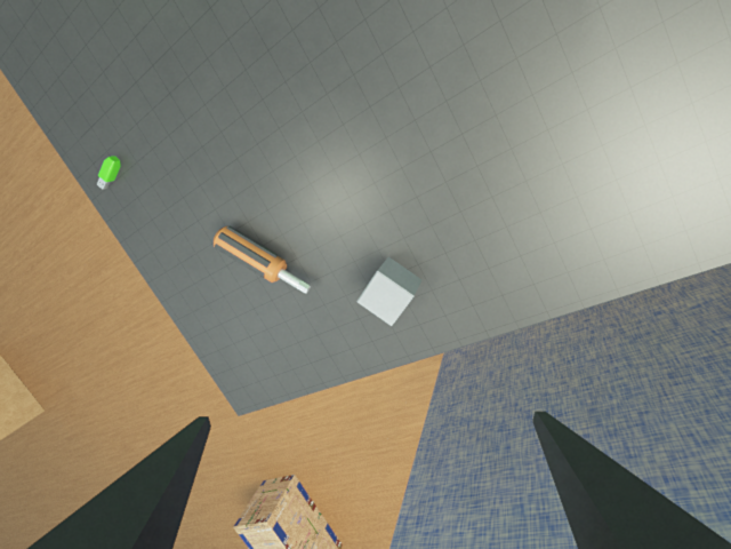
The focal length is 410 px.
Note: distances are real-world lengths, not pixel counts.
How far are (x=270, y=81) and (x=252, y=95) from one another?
2.0cm

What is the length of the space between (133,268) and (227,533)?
151.2cm

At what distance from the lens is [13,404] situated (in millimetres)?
2221

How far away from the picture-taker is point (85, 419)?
2.233m

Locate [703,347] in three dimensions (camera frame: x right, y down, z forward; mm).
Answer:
(587, 126, 721)

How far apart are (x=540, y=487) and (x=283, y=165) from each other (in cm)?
60.5

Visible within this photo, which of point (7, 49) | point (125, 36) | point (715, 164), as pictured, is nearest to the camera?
point (715, 164)

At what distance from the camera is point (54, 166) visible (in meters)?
1.616

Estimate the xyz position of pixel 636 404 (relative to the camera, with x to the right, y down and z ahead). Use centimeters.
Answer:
(44.7, 21.4, 68.3)

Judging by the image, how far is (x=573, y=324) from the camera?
3.238 ft

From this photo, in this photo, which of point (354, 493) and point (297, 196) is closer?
point (297, 196)

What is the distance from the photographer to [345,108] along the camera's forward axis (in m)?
0.330

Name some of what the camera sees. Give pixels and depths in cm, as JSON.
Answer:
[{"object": "screwdriver", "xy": [255, 257], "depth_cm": 38.3}, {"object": "block", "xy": [390, 291], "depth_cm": 33.8}, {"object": "plug", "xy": [109, 172], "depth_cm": 41.6}]

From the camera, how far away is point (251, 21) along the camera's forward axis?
32.8cm

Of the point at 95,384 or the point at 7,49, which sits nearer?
the point at 7,49

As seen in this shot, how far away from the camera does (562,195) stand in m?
0.304

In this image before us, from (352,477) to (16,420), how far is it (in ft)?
6.114

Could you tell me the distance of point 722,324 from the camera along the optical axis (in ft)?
2.446
